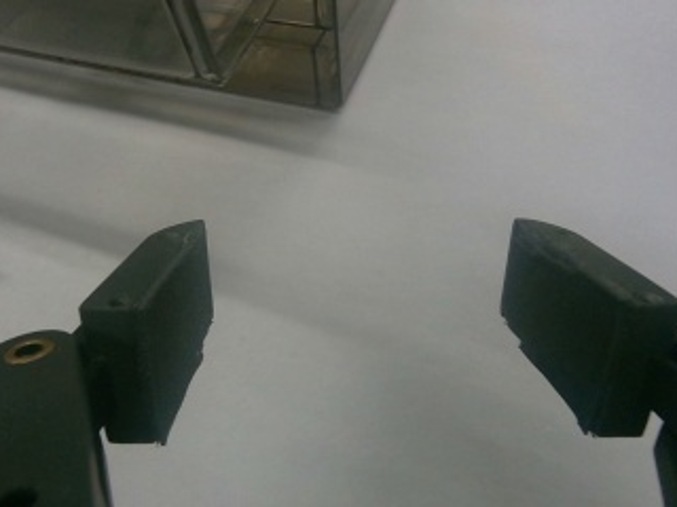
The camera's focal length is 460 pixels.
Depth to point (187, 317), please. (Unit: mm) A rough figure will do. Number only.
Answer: 84
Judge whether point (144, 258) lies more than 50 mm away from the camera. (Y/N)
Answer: Y
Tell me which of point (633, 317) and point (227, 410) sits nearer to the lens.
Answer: point (633, 317)
